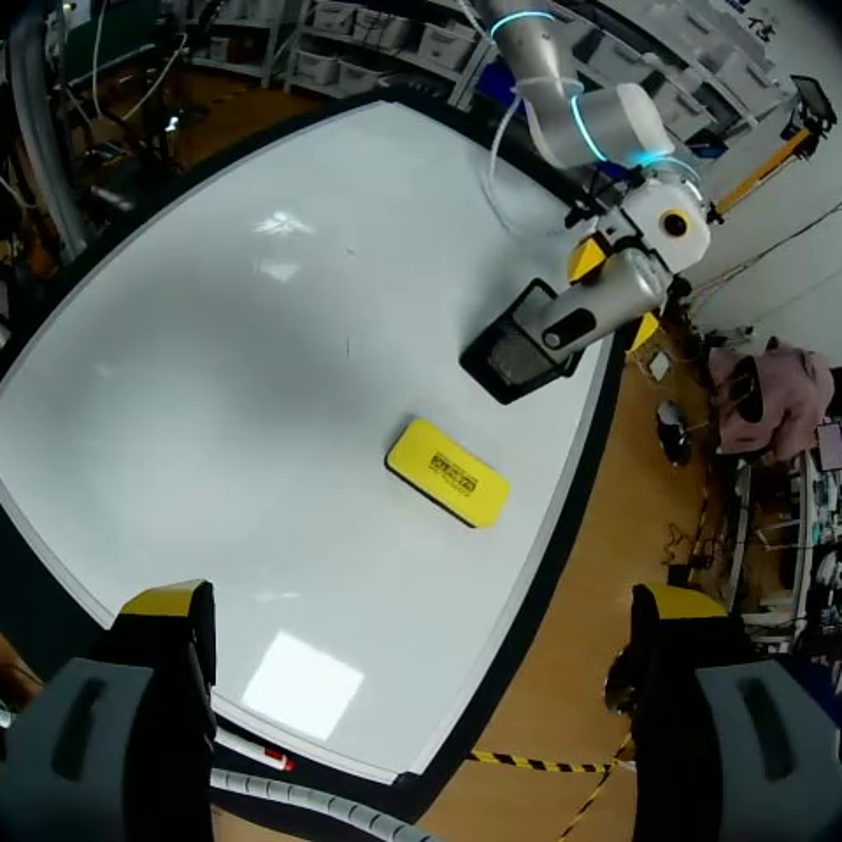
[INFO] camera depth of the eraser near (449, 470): 313 mm
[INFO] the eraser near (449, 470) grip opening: 54 mm
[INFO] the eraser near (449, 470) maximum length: 113 mm
